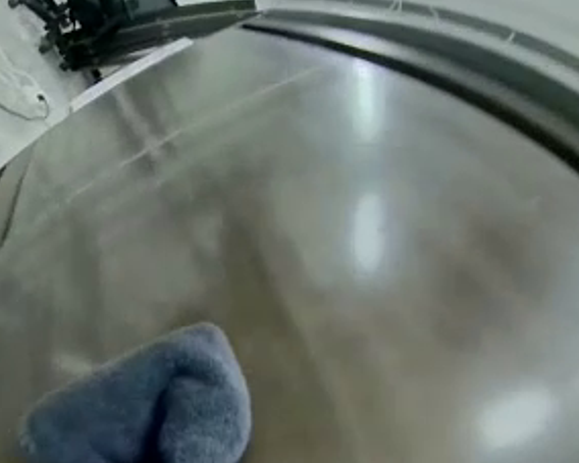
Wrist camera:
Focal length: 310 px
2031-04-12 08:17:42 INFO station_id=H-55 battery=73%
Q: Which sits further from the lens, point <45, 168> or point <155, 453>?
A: Point <45, 168>.
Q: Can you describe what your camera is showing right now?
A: I see a shiny, greyish-brown surface with bright light reflections, a folded blue-grey cloth near the bottom left, and some black equipment and a white cable at the top left.
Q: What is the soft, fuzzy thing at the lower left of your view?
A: It is a folded blue-grey cloth.
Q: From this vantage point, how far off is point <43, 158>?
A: Around 402mm.
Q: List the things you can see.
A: A cloth, a shiny surface, black equipment, a white cable
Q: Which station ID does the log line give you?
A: H-55
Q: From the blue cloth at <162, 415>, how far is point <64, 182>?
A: Around 352mm.
